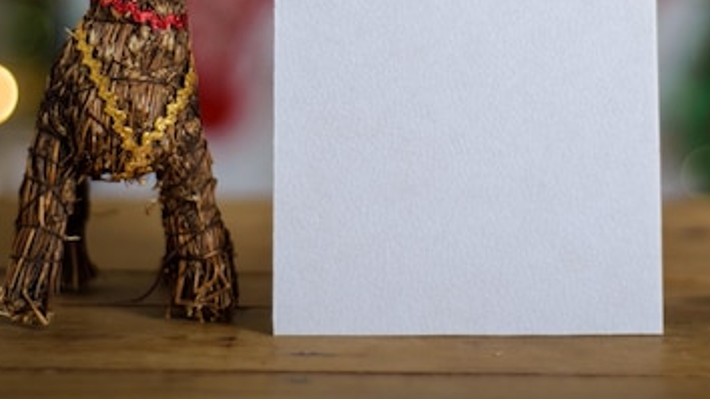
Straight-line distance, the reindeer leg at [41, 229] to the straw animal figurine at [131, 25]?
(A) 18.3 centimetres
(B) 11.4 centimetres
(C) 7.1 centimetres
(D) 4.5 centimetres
(C)
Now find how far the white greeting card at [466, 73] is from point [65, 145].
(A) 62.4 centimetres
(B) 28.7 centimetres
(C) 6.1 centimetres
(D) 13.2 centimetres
(D)
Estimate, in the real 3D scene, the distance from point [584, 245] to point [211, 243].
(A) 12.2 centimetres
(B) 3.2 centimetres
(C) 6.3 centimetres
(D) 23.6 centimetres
(A)
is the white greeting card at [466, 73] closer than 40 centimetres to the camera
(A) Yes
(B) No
(B)
